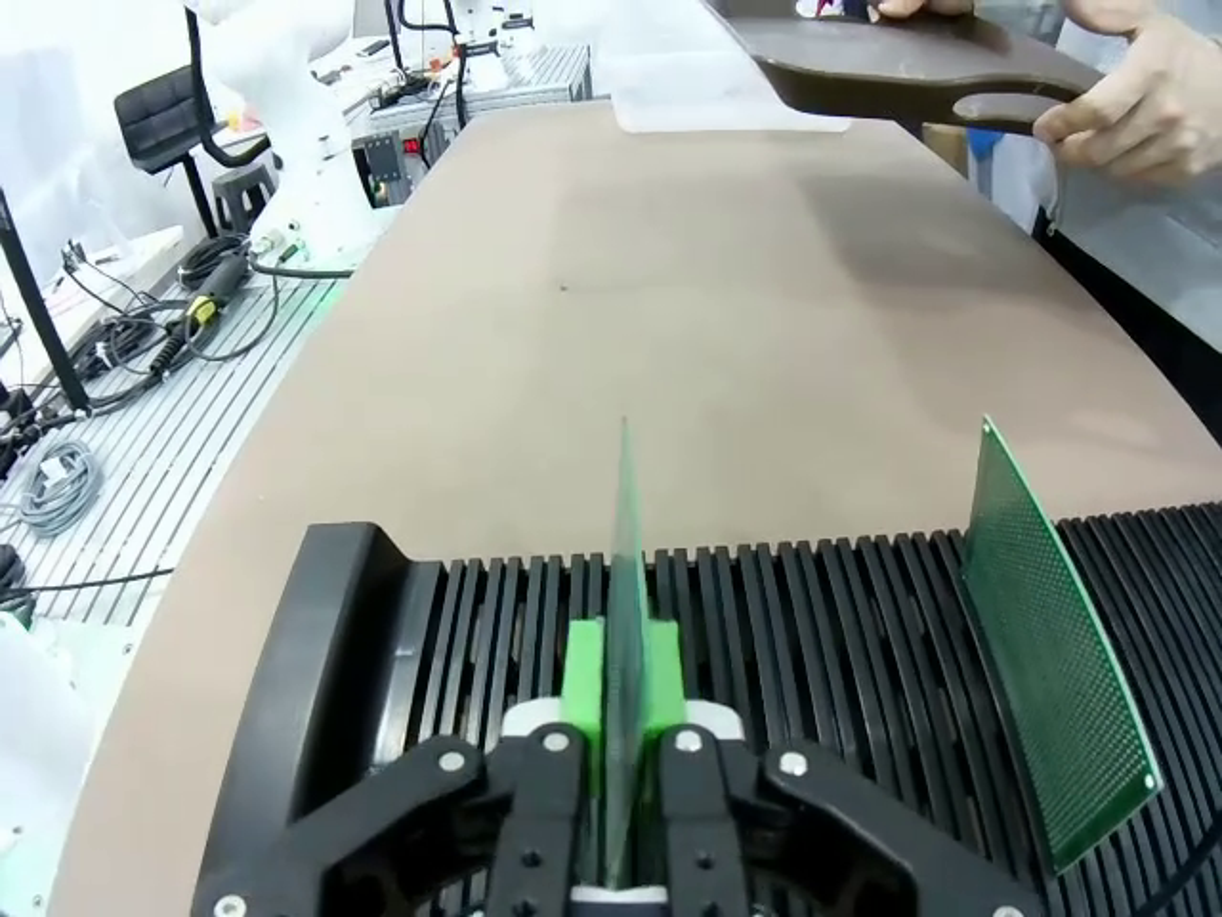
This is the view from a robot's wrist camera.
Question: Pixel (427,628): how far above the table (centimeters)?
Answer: 2.3 centimetres

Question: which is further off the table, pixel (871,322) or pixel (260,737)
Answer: pixel (260,737)

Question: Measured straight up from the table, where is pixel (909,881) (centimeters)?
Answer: 13.0 centimetres

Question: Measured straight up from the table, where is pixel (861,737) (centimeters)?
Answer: 2.2 centimetres

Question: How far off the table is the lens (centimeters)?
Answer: 22.0 centimetres

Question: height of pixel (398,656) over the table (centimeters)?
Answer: 2.3 centimetres

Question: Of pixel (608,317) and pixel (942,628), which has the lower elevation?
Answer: pixel (608,317)

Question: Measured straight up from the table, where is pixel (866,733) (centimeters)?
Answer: 2.4 centimetres

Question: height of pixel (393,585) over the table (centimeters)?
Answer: 2.8 centimetres

